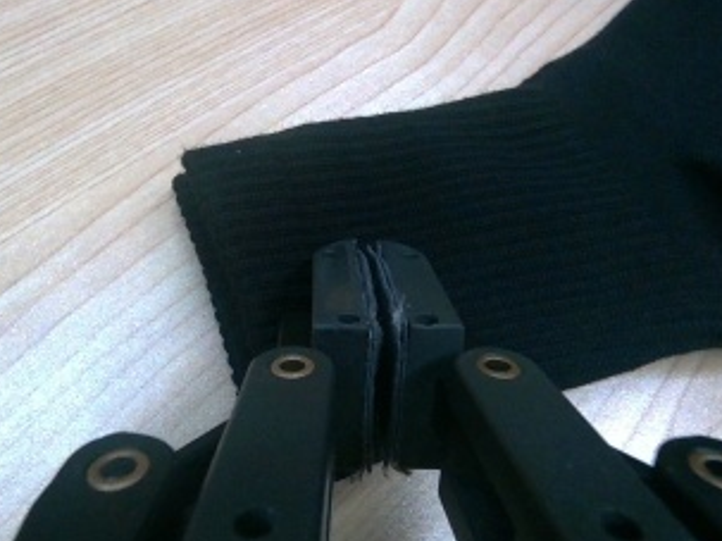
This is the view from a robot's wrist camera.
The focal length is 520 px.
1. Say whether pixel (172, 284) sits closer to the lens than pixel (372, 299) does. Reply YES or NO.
NO
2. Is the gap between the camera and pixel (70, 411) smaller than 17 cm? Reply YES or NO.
YES
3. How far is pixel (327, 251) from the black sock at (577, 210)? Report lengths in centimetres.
5.5 cm
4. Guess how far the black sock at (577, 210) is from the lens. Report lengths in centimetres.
11.3 cm
